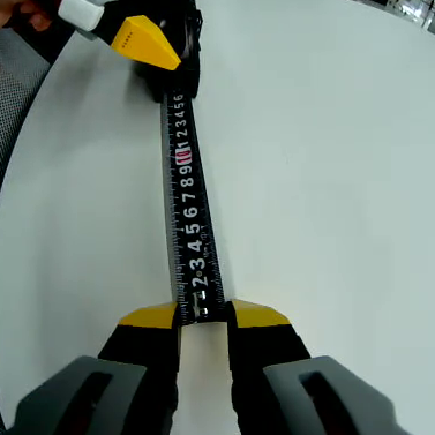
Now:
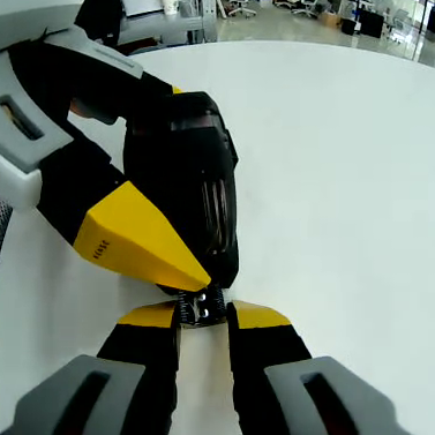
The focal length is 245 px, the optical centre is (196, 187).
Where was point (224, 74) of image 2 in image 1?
[210, 2]
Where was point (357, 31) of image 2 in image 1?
out of view
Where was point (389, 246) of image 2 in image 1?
[321, 97]
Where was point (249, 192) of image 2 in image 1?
[217, 58]
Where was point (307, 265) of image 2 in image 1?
[252, 93]
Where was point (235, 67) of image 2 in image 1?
out of view
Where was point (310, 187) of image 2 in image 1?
[261, 59]
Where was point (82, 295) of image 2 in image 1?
[97, 113]
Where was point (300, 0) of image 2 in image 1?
out of view
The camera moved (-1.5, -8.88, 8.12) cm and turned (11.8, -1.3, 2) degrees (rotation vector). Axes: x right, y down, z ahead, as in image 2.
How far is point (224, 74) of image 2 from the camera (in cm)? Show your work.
Match in image 1: (210, 2)
Lens distortion: too large to triangulate
Depth by eye ≈ 29.7 cm
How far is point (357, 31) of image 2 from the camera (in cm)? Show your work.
Match in image 1: out of view, so can't triangulate
Depth by eye ≈ 287.0 cm
